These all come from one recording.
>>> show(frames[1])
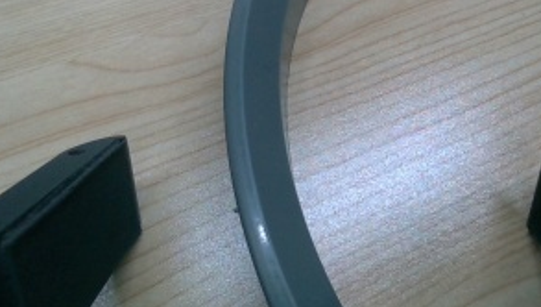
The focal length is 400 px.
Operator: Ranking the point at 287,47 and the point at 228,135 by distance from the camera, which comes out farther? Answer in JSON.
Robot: {"estimate": "point at 287,47"}
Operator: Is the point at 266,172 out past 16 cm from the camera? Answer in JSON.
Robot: {"estimate": false}
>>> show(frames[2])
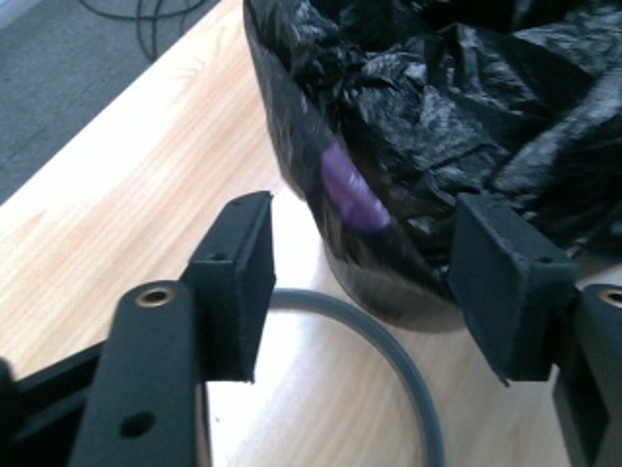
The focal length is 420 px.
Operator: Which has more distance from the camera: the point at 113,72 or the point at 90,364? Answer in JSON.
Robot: {"estimate": "point at 113,72"}
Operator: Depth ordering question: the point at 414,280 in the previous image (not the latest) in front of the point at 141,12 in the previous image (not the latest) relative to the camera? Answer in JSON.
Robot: {"estimate": true}
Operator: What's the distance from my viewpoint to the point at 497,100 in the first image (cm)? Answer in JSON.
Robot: {"estimate_cm": 10.5}
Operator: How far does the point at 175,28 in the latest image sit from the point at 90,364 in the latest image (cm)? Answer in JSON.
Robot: {"estimate_cm": 155.1}
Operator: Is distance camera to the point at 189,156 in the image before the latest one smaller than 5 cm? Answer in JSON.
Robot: {"estimate": false}
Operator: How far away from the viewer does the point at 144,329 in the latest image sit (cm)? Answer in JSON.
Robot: {"estimate_cm": 6.9}
